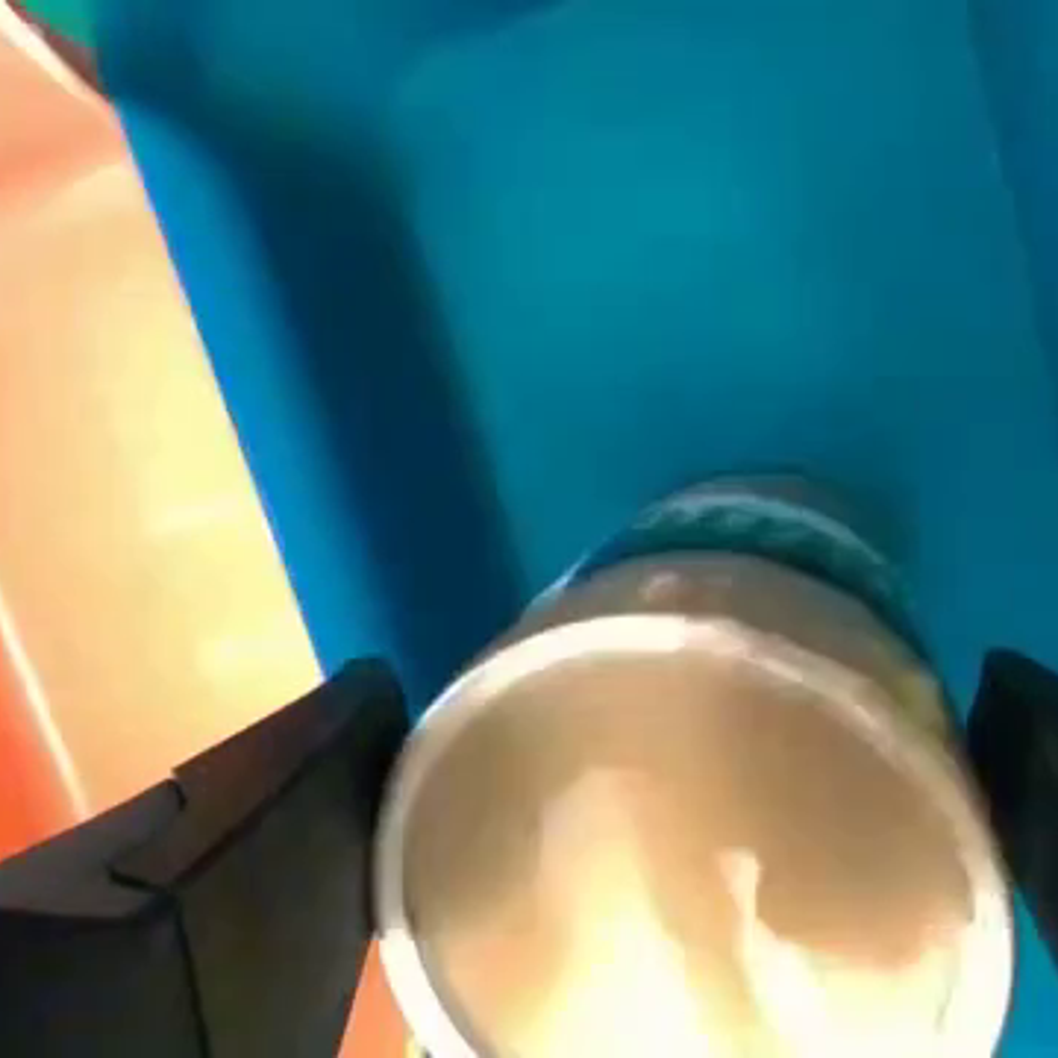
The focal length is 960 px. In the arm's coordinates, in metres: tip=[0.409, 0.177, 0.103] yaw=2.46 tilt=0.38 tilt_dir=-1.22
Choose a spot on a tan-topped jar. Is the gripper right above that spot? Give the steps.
Tan-topped jar: pixel (677, 824)
Spot straight below the gripper: (688, 706)
Error right in the image ~ 0.007 m
Error up in the image ~ -0.001 m
Image right, in the arm's axes = (cos(yaw), sin(yaw)) = (cos(2.46), sin(2.46)) = (-0.777, 0.630)
Image up, in the arm's axes = (-sin(yaw), cos(yaw)) = (-0.630, -0.777)
Move = error right * image right + error up * image up = 0.007 * (-0.777, 0.630) + (-0.001) * (-0.630, -0.777) = (-0.005, 0.005) m
Target = tip + move = (0.409, 0.177) + (-0.005, 0.005) = (0.404, 0.182) m
Distance to move = sqrt((-0.005)**2 + 0.005**2) = 0.007 m
Lined up (within 0.02 m)? 0.007 < 0.02, so yes
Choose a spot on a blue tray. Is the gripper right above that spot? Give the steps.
Blue tray: pixel (768, 265)
Spot straight below the gripper: (688, 706)
Error right in the image ~ -0.004 m
Error up in the image ~ 0.059 m
Image right, in the arm's axes = (cos(yaw), sin(yaw)) = (cos(2.46), sin(2.46)) = (-0.777, 0.630)
Image up, in the arm's axes = (-sin(yaw), cos(yaw)) = (-0.630, -0.777)
Move = error right * image right + error up * image up = -0.004 * (-0.777, 0.630) + 0.059 * (-0.630, -0.777) = (-0.034, -0.048) m
Target = tip + move = (0.409, 0.177) + (-0.034, -0.048) = (0.375, 0.129) m
Distance to move = sqrt((-0.034)**2 + (-0.048)**2) = 0.059 m
Lined up (within 0.02 m)? 0.059 >= 0.02, so no
